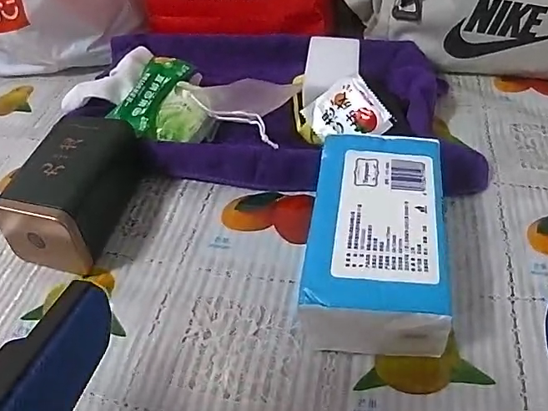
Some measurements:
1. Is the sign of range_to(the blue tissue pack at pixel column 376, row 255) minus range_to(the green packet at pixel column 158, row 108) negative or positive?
negative
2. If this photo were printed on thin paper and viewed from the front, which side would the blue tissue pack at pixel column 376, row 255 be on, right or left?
right
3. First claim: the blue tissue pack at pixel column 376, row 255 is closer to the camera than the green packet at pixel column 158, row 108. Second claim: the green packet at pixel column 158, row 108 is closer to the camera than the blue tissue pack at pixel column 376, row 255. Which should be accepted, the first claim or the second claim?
the first claim
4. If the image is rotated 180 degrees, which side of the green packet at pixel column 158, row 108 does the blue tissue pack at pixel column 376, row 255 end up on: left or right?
left
